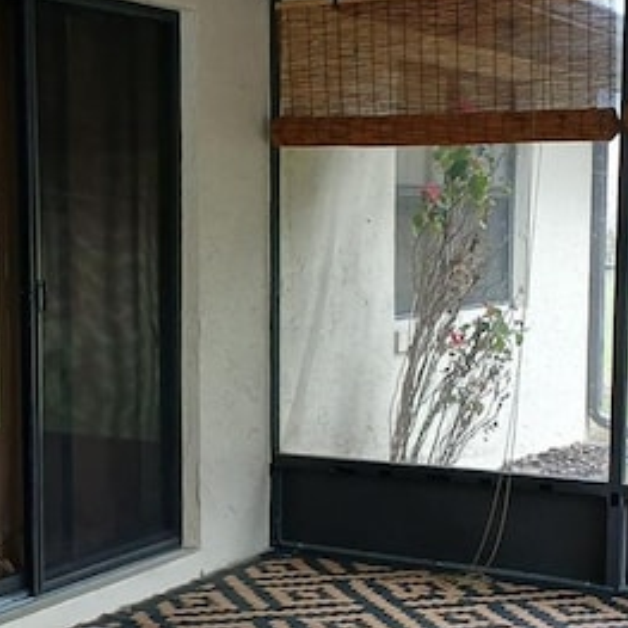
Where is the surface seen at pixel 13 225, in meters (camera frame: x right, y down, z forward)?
(-0.94, -0.28, 4.54)

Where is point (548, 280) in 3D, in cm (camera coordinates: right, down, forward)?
(83, -12, 528)

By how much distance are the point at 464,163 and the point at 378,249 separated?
0.47 m

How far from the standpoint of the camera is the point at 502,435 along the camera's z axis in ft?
17.7

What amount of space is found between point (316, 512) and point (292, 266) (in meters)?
0.96

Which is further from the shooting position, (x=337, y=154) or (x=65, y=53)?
(x=337, y=154)

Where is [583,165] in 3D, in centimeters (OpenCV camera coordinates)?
(93, -51, 517)

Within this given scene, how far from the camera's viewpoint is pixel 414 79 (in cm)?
537

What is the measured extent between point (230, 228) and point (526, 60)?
3.98ft

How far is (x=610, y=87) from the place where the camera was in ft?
16.6

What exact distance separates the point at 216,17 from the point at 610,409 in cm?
198

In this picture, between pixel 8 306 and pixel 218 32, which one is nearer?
pixel 8 306

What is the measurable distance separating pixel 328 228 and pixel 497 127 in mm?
817

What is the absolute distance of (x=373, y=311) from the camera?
221 inches

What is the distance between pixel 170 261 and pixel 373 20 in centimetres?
116

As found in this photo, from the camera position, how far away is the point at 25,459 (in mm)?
4572

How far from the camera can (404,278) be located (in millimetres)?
5548

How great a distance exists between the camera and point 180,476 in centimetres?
531

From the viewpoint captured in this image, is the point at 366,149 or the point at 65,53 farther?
the point at 366,149

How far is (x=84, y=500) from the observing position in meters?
4.88

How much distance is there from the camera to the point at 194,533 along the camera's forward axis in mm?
5306
